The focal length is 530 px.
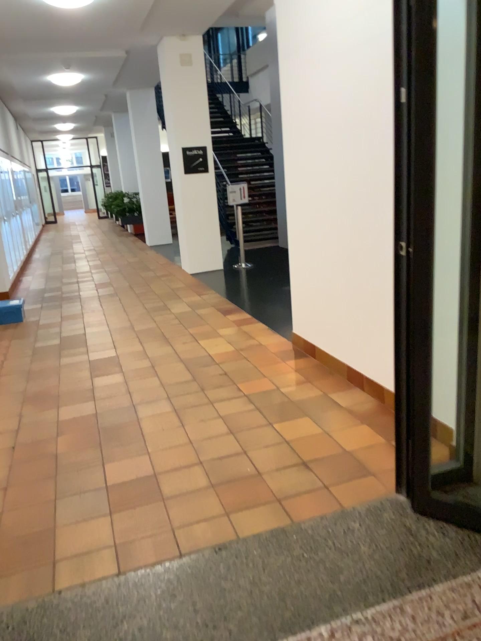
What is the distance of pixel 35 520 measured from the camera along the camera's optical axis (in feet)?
8.21

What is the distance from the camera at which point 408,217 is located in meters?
2.06

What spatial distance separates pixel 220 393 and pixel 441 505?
189 centimetres

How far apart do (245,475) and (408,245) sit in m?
1.42

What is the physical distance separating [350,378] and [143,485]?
1781 mm

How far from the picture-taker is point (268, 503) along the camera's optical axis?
8.12 ft

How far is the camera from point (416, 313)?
2148 millimetres

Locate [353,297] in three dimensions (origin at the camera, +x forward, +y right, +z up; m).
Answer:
(3.59, 0.77, 0.10)

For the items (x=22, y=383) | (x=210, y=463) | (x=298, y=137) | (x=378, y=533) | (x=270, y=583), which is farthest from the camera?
(x=22, y=383)

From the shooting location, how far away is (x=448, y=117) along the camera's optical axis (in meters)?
2.44

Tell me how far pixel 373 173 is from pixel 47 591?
267 cm

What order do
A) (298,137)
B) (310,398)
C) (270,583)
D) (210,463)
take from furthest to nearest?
1. (298,137)
2. (310,398)
3. (210,463)
4. (270,583)

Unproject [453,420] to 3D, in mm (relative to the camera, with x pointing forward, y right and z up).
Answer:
(2820, 1138, -570)

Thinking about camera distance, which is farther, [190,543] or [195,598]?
[190,543]

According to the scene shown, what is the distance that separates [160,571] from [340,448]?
1217mm

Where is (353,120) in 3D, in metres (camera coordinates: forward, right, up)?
(3.24, 0.69, 1.18)

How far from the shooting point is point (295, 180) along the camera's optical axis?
4.16 m

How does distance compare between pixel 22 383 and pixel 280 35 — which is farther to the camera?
pixel 22 383

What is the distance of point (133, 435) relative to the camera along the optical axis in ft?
10.8

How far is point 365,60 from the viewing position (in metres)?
3.02

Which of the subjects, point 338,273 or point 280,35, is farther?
point 280,35

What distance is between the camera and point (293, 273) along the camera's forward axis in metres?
4.45

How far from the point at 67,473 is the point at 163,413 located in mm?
834
